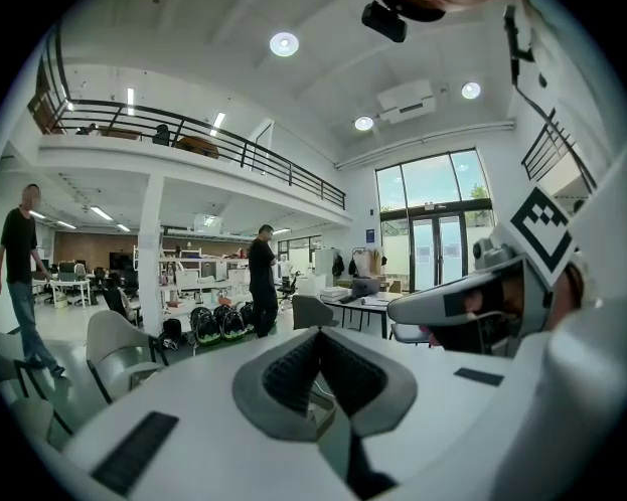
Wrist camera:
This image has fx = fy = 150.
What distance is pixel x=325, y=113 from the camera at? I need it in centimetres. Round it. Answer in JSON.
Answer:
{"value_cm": 376}
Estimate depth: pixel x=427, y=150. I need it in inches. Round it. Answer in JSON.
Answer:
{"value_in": 145}
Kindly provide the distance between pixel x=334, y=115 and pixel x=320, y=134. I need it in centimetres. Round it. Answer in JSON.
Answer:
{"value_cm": 80}
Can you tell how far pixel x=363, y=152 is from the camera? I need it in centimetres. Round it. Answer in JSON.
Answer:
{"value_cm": 483}
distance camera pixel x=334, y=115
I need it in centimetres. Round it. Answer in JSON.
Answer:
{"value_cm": 382}
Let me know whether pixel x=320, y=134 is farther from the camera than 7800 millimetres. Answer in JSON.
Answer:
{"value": false}
